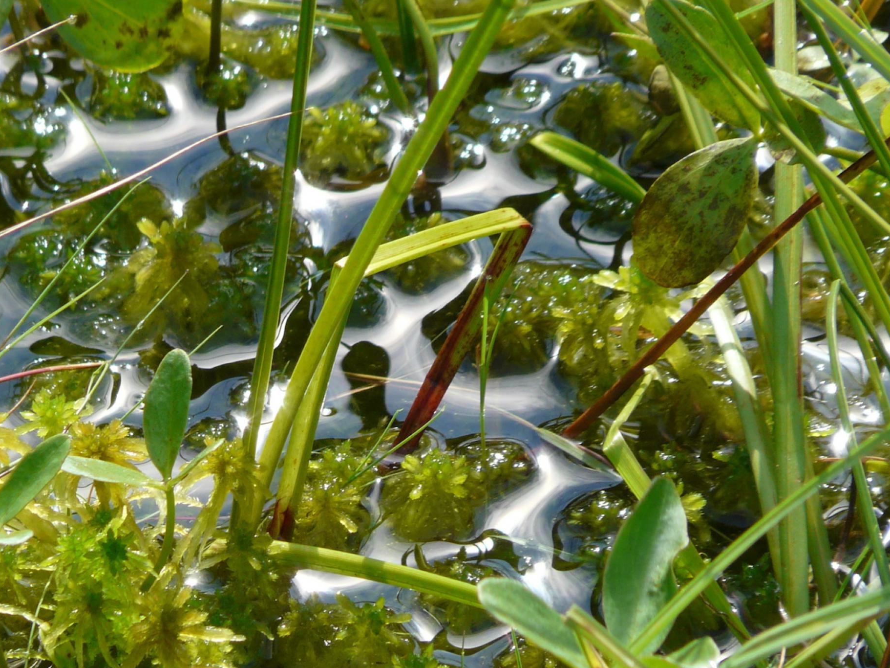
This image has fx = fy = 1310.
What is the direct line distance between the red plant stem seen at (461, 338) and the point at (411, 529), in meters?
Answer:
0.053 meters
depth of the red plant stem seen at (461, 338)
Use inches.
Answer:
13.9 inches
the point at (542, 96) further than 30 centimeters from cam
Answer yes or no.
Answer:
Yes
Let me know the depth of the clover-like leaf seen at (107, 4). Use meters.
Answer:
0.357 meters
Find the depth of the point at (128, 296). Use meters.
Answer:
0.396 meters
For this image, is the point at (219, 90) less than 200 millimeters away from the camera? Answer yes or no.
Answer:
No
